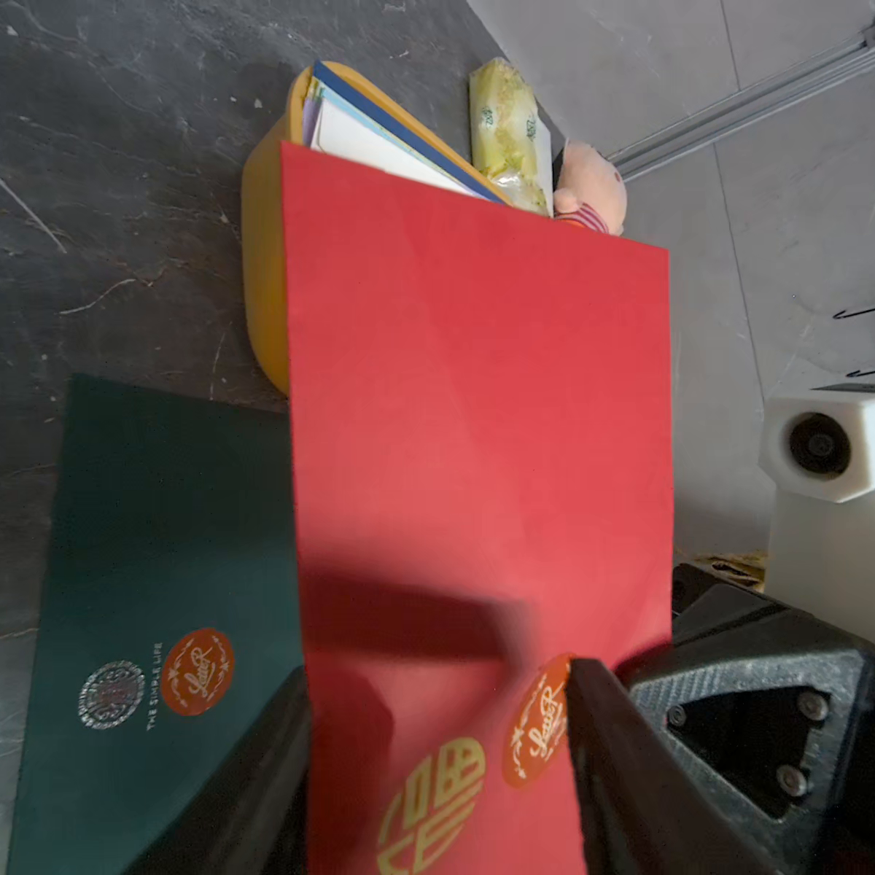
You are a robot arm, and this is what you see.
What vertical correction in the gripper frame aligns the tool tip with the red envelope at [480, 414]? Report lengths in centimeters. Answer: up: 4.5 centimeters
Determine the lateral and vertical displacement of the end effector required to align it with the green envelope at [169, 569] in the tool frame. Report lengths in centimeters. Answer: left: 11.4 centimeters and down: 5.4 centimeters
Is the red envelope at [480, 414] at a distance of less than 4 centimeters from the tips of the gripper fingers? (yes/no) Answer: no
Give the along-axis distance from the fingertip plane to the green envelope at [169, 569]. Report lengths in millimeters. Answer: 91 millimeters
